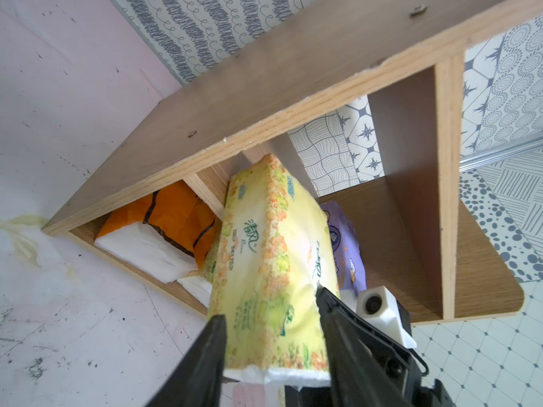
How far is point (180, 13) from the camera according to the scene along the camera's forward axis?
399 mm

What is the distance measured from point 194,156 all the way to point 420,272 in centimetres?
33.8

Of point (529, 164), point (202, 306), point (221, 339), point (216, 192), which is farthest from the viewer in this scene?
point (529, 164)

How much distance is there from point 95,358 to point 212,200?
0.639 feet

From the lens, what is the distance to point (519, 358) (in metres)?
0.478

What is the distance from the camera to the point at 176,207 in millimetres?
232

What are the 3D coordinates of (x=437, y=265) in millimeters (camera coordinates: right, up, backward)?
(162, -56, -220)

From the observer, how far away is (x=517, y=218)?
58.5cm

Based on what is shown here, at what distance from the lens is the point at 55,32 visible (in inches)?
10.57

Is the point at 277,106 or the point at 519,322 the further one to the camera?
the point at 519,322

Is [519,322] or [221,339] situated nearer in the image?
[221,339]

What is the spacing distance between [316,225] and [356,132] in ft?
1.624

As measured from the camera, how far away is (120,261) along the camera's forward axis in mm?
248

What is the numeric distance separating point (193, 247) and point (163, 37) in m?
0.394

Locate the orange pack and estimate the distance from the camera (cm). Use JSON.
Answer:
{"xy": [169, 211], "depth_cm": 22.7}

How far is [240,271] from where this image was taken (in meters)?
0.139

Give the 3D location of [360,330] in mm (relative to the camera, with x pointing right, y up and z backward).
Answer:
(61, -81, -155)

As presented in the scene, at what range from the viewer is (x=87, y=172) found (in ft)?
0.852
